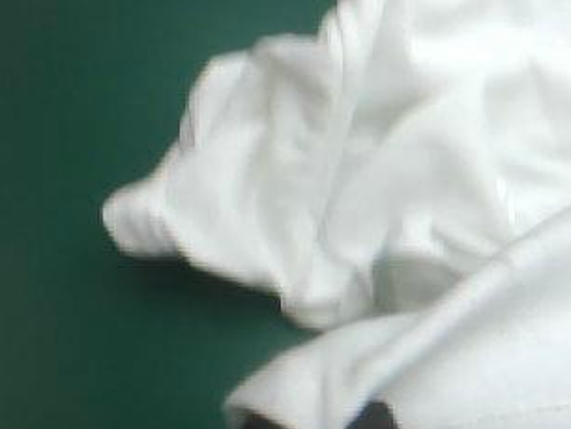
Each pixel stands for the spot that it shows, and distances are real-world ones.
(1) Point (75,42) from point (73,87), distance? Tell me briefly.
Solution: Looks like 2.3cm.
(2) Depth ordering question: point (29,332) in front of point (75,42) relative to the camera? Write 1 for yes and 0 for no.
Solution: 1
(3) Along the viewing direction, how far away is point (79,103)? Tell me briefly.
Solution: 36.2cm from the camera.
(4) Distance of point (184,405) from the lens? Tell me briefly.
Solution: It's 29.7cm away.
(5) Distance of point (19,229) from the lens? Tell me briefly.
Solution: 33.8cm, roughly.
